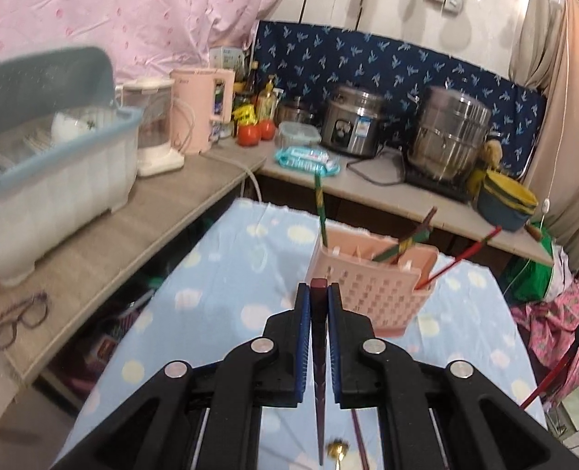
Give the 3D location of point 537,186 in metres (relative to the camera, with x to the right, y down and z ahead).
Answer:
(1.110, -0.201, 0.891)

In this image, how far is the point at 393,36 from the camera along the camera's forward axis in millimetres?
1027

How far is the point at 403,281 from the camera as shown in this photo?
13.69 inches

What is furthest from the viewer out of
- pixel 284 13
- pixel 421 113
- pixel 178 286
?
pixel 284 13

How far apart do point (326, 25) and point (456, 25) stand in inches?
25.37

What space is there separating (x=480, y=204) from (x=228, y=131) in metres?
0.965

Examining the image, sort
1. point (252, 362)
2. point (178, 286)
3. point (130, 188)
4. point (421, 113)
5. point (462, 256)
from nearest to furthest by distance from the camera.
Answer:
point (252, 362) → point (462, 256) → point (178, 286) → point (130, 188) → point (421, 113)

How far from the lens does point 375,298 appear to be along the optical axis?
1.204ft

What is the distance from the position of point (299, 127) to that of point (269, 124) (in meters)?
0.114

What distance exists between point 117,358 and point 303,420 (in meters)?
0.253

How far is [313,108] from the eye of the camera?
1.182 metres

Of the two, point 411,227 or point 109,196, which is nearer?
point 109,196

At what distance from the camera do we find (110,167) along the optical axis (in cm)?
40.3

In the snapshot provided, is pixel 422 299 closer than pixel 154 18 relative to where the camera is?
Yes

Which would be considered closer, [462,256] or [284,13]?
[462,256]

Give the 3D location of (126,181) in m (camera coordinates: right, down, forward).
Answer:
(-0.309, -0.093, 0.462)

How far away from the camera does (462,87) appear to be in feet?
3.131

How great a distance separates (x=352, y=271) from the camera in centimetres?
34.3

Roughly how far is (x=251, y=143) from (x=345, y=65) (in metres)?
0.604

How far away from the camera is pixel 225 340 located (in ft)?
1.210

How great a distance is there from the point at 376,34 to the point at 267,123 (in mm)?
642

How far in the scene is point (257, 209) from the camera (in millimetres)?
656

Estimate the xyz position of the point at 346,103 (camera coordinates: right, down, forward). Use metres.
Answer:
(0.201, -0.480, 0.942)
